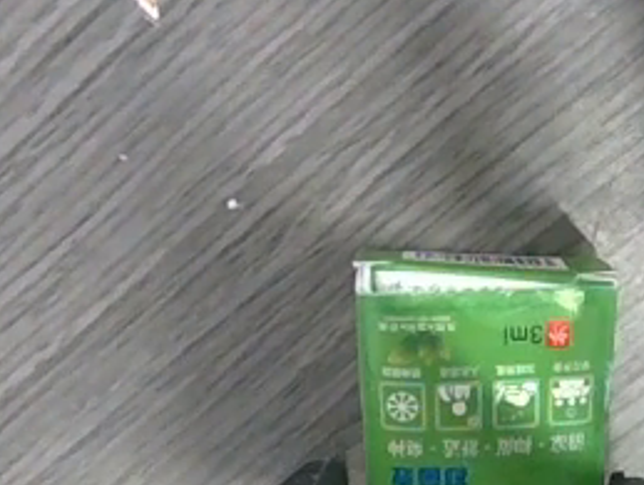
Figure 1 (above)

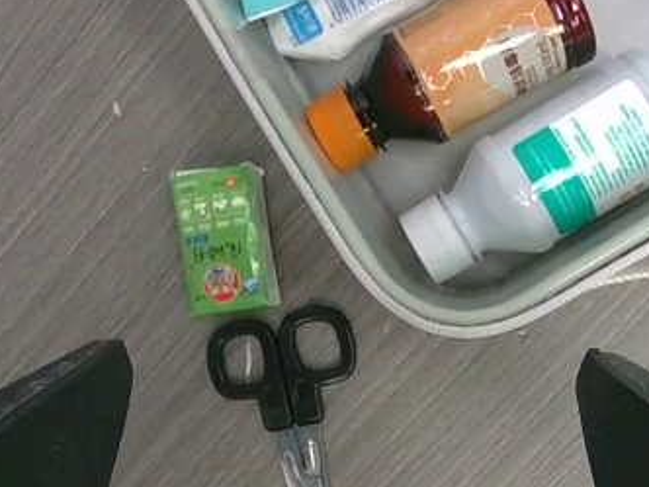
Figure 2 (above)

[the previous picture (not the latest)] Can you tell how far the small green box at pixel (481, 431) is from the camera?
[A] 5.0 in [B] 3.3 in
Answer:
[A] 5.0 in
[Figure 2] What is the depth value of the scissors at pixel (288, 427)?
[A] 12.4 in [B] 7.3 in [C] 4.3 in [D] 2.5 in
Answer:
[A] 12.4 in
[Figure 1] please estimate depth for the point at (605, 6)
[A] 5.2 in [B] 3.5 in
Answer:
[A] 5.2 in
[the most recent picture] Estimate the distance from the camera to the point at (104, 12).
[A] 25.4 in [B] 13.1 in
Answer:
[B] 13.1 in
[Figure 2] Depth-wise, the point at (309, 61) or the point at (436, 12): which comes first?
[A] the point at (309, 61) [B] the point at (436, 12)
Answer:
[B] the point at (436, 12)
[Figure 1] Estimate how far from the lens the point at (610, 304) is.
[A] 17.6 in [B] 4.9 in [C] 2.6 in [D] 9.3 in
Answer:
[B] 4.9 in
